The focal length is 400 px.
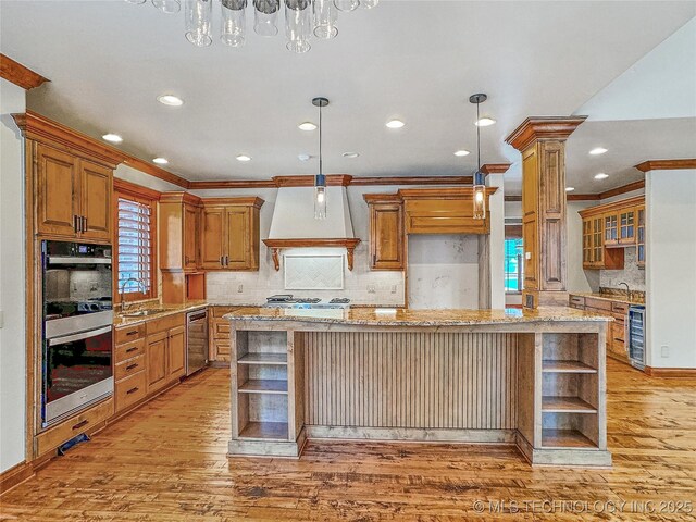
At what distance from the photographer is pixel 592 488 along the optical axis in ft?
8.36

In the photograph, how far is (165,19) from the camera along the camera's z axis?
2.03 m

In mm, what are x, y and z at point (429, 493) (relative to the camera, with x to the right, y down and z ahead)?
(509, 1458, 2508)

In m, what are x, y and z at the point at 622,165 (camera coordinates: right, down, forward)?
(3.51, -1.22, 5.10)

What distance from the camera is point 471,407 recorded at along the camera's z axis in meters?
3.19

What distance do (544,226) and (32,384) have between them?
3992 millimetres

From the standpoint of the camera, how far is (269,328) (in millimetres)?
2943

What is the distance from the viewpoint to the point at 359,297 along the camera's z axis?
5902 millimetres

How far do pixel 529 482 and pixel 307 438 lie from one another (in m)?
1.64

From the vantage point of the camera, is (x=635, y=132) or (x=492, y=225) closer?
(x=635, y=132)

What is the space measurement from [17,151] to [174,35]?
1384mm

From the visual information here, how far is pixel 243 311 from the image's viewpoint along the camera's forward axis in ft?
10.4

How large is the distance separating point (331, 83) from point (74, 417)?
10.2 feet

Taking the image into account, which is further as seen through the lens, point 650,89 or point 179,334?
point 179,334

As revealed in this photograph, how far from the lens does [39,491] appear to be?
2.55m

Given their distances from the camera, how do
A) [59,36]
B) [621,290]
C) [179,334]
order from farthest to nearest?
[621,290], [179,334], [59,36]

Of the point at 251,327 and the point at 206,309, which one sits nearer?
the point at 251,327

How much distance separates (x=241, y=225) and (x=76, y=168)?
9.26ft

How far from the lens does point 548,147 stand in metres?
3.44

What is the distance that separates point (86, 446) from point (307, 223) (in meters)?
3.59

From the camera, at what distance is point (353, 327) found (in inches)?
112

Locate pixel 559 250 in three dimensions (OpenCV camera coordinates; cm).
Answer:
(178, -9, 337)

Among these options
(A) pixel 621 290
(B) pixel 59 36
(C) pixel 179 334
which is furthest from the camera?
(A) pixel 621 290
